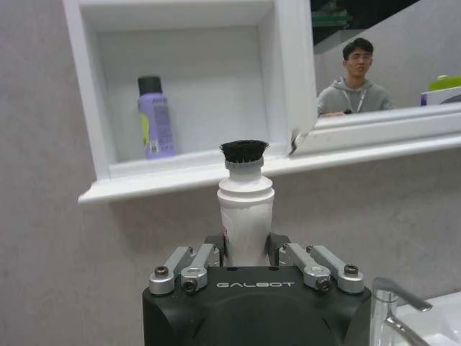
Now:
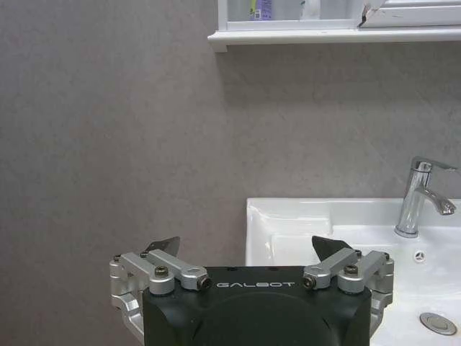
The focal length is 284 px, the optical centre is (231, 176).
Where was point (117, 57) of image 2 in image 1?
out of view
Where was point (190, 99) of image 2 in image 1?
[76, 254]
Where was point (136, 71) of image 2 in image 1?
out of view
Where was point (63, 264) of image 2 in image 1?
out of view
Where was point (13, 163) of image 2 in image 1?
out of view
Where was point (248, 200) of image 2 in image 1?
out of view
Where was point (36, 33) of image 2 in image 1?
out of view
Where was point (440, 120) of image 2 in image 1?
[387, 223]
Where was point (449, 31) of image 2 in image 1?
[388, 150]
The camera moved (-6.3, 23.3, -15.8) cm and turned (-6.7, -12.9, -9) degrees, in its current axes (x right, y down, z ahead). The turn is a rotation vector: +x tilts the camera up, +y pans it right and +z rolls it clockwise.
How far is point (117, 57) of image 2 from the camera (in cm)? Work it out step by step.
In image 1: out of view, so can't triangulate
Estimated depth ≈ 69.0 cm
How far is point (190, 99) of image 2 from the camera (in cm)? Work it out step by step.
In image 1: (76, 254)
Lens distortion: small
Corrected for the turn = (76, 254) rotated by (6.7, 12.9, 9) degrees = (147, 196)
Shift in y = 196 − 99 = 97 px
Pixels from centre = 196 − 176 = 20 px
Depth = (focal length × move down − pixels from centre × move ahead) / shift = (284 × 23.3 − 20 × (-15.8)) / 97 = (6617.2 − (-316)) / 97 = 6933.2 / 97 = 71.5 cm
